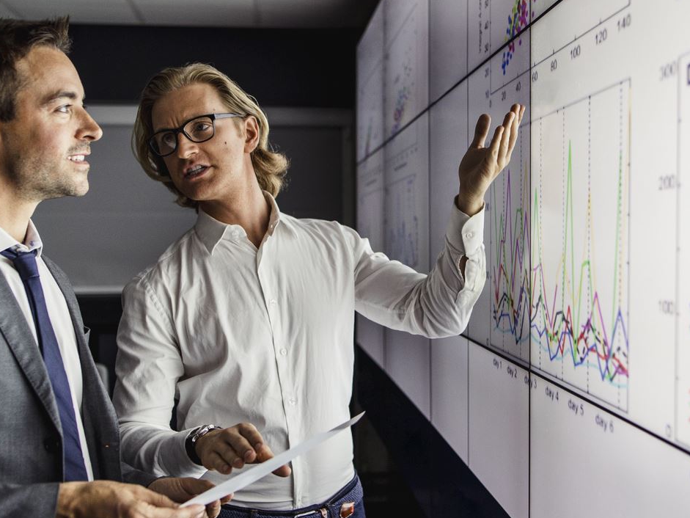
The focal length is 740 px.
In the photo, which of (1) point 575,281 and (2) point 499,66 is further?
(2) point 499,66

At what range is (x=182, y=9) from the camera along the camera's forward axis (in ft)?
14.4

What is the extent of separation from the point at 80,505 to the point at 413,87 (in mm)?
1854

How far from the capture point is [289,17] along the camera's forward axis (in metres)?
4.52

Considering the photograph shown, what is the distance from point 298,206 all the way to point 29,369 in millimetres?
3855

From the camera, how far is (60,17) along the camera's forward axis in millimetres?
1297

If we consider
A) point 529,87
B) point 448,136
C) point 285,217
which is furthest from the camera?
point 448,136

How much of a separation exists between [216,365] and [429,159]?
105cm

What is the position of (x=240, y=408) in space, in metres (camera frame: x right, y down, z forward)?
(-0.19, 0.28, 1.40)

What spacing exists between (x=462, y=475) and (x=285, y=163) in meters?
0.91

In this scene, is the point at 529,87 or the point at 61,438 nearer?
the point at 61,438

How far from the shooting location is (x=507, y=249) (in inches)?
60.2

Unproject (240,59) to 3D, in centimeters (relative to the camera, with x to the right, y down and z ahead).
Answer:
(-65, -126, 477)

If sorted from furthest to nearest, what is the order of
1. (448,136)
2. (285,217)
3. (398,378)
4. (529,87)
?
(398,378)
(448,136)
(285,217)
(529,87)

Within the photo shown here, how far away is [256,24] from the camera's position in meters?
4.70

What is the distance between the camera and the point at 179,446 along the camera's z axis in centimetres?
131

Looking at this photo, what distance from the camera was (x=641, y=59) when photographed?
949mm

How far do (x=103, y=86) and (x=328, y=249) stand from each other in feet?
11.9

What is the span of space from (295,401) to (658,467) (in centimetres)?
71

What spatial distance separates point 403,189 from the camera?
269 cm

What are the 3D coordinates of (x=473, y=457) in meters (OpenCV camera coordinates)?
(0.31, 0.48, 1.77)

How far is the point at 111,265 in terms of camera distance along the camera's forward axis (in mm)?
4894

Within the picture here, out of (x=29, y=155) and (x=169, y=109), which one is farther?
(x=169, y=109)
